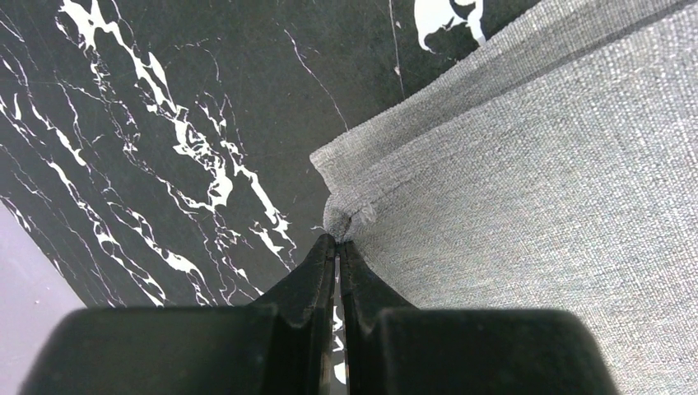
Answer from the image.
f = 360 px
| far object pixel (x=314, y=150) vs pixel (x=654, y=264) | pixel (x=314, y=150) |
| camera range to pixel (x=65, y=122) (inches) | 9 |
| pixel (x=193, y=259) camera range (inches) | 9 |
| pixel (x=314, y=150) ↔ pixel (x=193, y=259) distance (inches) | 5 |
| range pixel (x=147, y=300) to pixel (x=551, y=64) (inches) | 12 |
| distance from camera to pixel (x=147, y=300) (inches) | 11 |
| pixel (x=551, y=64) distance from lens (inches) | 4 |
